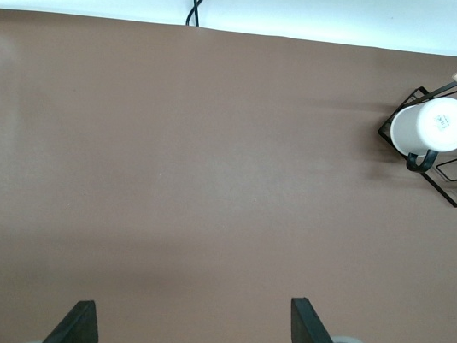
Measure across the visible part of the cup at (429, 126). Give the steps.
Real span ≈ 9.2 cm
Edges: (414, 105), (446, 150)
Apparent span = √((446 - 414)² + (150 - 105)²) = 55 px
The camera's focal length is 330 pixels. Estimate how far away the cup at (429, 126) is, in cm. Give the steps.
Distance from the camera = focal length × real span / apparent span = 330 × 9.2 / 55 = 55.2 cm
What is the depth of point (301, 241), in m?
0.649
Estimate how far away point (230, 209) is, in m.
0.647
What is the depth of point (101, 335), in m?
0.627
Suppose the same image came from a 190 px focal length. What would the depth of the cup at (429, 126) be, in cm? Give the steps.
Distance from the camera = focal length × real span / apparent span = 190 × 9.2 / 55 = 31.8 cm
